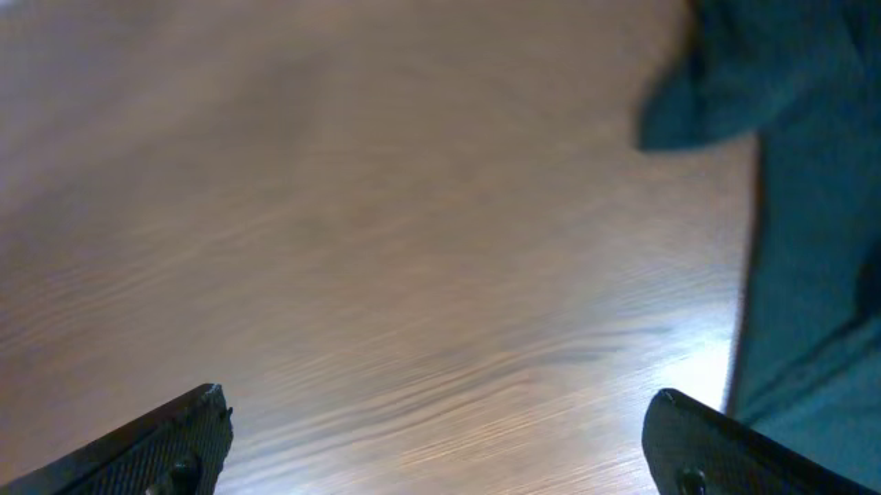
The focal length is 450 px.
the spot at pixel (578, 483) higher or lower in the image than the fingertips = lower
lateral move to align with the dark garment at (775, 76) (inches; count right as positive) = +7.7
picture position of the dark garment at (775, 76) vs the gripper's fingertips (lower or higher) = higher
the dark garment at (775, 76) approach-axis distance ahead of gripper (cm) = 20.5
